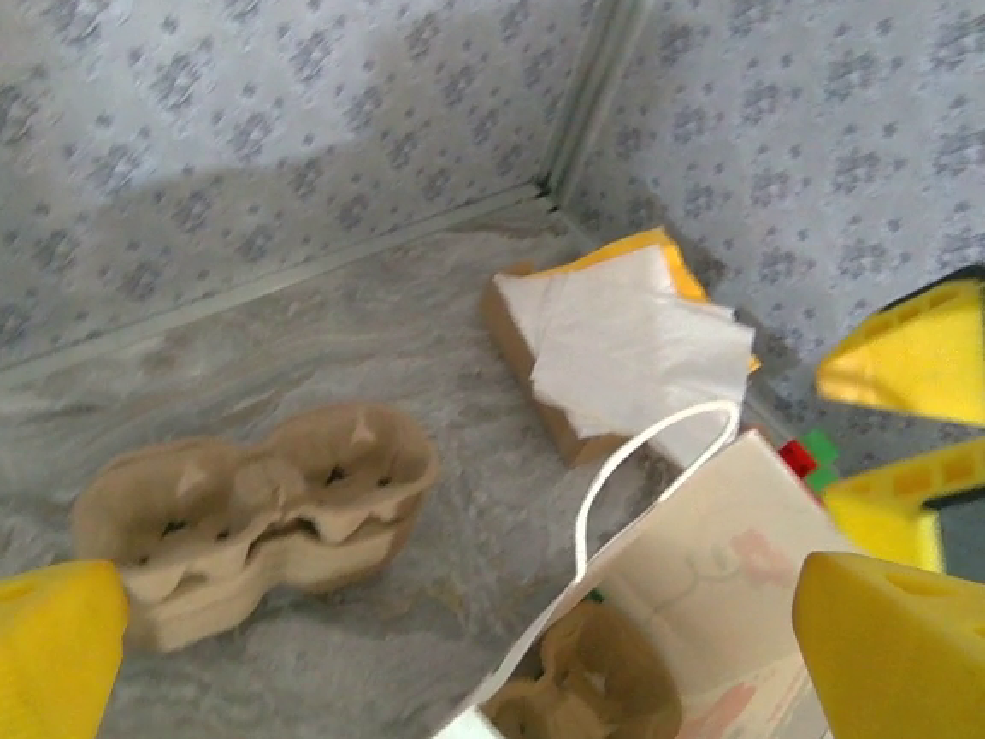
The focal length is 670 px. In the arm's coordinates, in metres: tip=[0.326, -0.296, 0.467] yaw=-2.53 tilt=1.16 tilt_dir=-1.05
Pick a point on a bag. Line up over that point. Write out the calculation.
Bag: pixel (701, 570)
Where the gripper would land: below the image
Gap right in the image ≈ 0.223 m
Gap up in the image ≈ 0.135 m
Image right, in the arm's axes = (cos(yaw), sin(yaw)) = (cos(-2.53), sin(-2.53)) = (-0.819, -0.574)
Image up, in the arm's axes = (-sin(yaw), cos(yaw)) = (0.574, -0.819)
Move = gap right × image right + gap up × image up = 0.223 × (-0.819, -0.574) + 0.135 × (0.574, -0.819) = (-0.105, -0.239) m
Target = tip + move = (0.326, -0.296) + (-0.105, -0.239) = (0.221, -0.535) m
Distance to move = √((-0.105)² + (-0.239)²) = 0.261 m
Already lined up (within 0.02 m)? 0.261 ≥ 0.02, so no
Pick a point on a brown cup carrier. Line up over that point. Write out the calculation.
Brown cup carrier: pixel (207, 520)
Where the gripper would land: below the image
Gap right in the image ≈ -0.092 m
Gap up in the image ≈ 0.154 m
Image right, in the arm's axes = (cos(yaw), sin(yaw)) = (cos(-2.53), sin(-2.53)) = (-0.819, -0.574)
Image up, in the arm's axes = (-sin(yaw), cos(yaw)) = (0.574, -0.819)
Move = gap right × image right + gap up × image up = -0.092 × (-0.819, -0.574) + 0.154 × (0.574, -0.819) = (0.164, -0.073) m
Target = tip + move = (0.326, -0.296) + (0.164, -0.073) = (0.490, -0.369) m
Distance to move = √(0.164² + (-0.073)²) = 0.180 m
Already lined up (within 0.02 m)? 0.180 ≥ 0.02, so no
